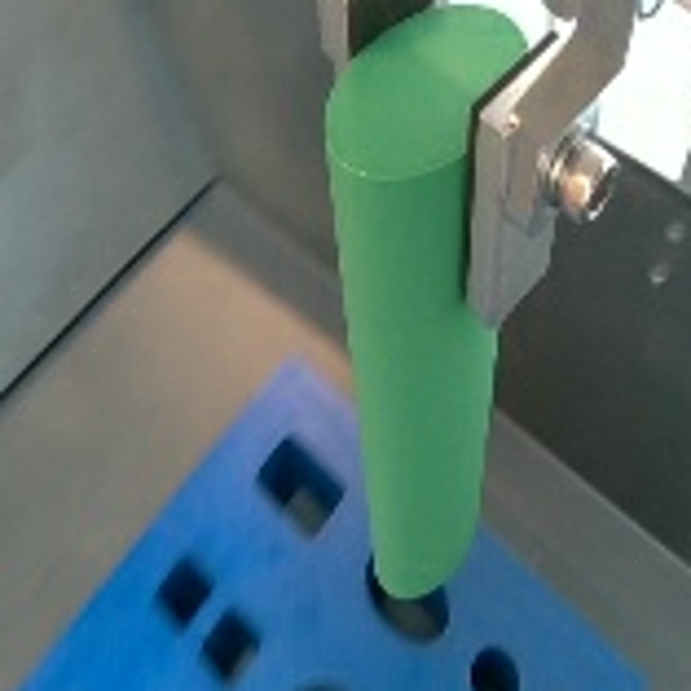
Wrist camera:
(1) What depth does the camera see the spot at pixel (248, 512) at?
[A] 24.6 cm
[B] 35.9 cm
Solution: B
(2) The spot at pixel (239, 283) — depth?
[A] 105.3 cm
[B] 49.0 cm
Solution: B
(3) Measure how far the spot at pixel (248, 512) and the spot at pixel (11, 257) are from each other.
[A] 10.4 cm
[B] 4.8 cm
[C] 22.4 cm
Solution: C
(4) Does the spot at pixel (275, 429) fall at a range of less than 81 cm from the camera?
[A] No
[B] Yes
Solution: B
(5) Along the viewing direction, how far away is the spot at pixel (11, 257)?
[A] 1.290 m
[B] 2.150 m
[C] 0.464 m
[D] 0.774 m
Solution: C
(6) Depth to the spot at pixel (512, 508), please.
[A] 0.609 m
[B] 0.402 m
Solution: B
